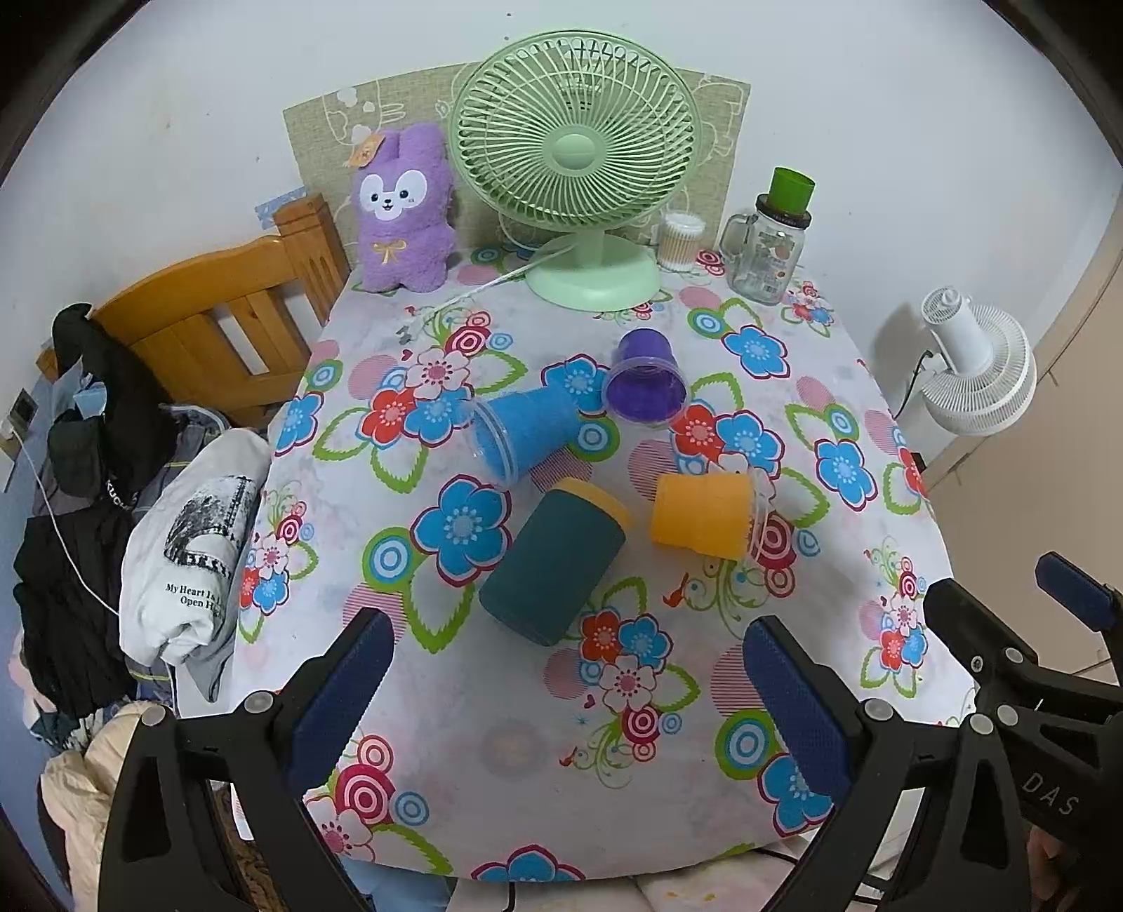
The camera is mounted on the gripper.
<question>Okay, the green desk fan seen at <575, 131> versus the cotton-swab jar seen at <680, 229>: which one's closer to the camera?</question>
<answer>The green desk fan is in front.</answer>
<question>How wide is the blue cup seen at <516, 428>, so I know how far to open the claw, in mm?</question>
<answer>roughly 60 millimeters</answer>
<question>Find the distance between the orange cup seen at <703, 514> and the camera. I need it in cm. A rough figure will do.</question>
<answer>Roughly 30 centimeters.</answer>
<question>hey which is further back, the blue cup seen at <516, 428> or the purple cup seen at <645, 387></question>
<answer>I think the purple cup.</answer>
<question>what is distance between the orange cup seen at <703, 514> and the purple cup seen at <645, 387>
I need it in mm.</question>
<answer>Straight line: 166 millimeters.</answer>
